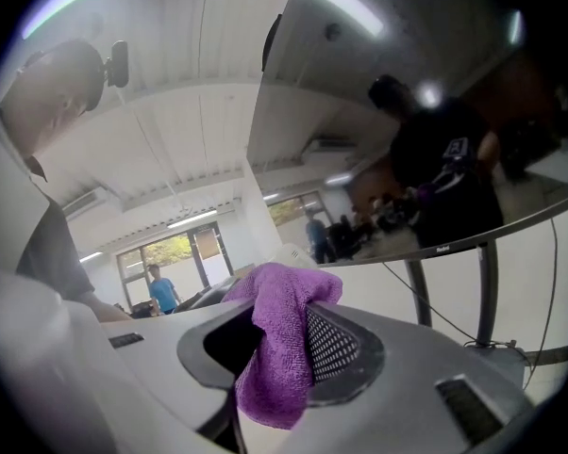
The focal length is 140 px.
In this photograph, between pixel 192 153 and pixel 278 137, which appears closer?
pixel 278 137

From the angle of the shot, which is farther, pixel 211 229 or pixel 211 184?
pixel 211 229

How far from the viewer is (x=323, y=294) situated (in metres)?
0.104

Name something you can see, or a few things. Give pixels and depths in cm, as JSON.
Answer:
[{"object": "cloth", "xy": [284, 321], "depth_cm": 8.2}]

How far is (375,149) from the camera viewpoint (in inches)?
7.90

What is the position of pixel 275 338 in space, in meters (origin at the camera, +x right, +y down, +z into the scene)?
(-0.006, 0.071, 0.078)

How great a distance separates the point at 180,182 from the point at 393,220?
9.591 feet

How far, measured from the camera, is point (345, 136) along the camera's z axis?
23.8 centimetres

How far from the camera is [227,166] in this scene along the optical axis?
2366mm

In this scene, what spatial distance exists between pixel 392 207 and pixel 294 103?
0.351 m

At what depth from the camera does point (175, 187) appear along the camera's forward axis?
85.12 inches

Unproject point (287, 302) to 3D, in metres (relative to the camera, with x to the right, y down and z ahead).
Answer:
(0.002, 0.051, 0.089)

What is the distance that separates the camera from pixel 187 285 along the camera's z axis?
3080mm

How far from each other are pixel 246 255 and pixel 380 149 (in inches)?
146.46

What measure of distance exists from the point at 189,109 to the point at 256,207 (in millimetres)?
1818

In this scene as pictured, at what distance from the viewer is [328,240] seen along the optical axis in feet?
1.292

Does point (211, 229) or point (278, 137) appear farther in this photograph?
point (211, 229)

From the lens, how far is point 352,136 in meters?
0.226
